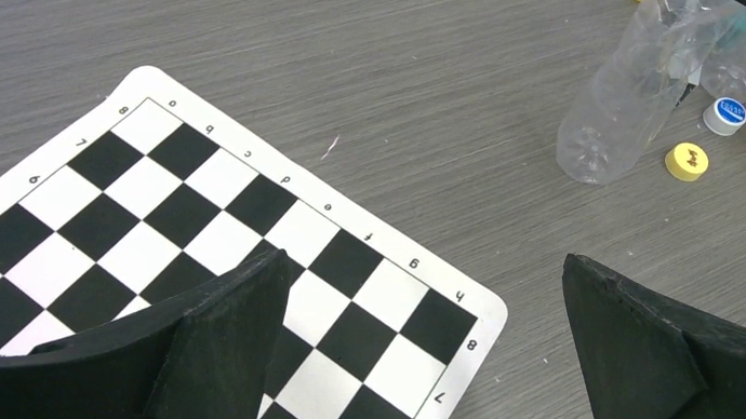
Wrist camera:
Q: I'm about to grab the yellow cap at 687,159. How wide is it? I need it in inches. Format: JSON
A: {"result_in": 1.2}
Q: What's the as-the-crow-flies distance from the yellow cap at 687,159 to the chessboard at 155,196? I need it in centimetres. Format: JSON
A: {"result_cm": 39.7}
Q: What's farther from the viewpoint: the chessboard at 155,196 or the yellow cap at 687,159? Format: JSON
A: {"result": "yellow cap"}
